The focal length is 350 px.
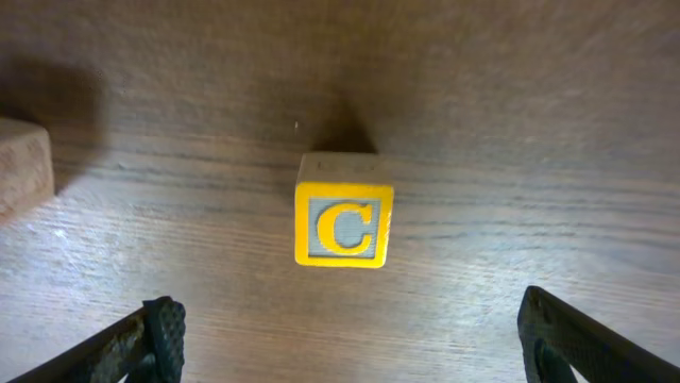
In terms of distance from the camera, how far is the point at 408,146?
0.424 feet

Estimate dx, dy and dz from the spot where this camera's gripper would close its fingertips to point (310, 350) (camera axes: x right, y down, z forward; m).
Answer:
(-0.014, 0.045, 0.076)

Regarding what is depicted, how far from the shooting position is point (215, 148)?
0.422ft

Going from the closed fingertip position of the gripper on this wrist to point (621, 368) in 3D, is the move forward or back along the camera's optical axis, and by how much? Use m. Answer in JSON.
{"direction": "back", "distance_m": 0.036}

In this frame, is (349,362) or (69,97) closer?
(69,97)

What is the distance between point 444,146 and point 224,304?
0.119 meters

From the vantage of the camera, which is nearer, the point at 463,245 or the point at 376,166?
the point at 376,166

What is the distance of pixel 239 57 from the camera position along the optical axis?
11.6 centimetres

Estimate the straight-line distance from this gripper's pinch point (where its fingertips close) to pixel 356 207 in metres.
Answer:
0.031

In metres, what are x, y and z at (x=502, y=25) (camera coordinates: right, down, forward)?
(0.053, -0.055, 0.113)

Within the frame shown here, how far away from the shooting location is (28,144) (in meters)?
0.116

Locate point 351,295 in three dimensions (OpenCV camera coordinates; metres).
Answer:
(0.005, 0.047, 0.157)

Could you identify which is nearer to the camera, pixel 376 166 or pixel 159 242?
pixel 376 166

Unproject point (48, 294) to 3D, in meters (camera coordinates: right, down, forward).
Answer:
(-0.133, 0.046, 0.155)

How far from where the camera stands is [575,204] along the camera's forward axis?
0.140m

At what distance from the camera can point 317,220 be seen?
0.107 meters

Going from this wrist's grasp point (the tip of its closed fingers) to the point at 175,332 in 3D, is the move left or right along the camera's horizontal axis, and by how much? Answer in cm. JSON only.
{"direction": "left", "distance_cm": 4.4}

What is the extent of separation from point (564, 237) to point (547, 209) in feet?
0.057

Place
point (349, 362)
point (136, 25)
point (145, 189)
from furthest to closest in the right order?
point (349, 362) > point (145, 189) > point (136, 25)

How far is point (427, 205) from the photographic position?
139 millimetres

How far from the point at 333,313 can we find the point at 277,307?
2.6 centimetres

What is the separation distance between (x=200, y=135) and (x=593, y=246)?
0.552 ft

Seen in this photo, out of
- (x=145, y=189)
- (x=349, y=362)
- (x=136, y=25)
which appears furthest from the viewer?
(x=349, y=362)

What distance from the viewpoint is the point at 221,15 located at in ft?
0.364

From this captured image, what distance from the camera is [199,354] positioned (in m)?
0.171

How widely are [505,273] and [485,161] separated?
0.056m

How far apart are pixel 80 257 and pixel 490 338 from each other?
0.632 ft
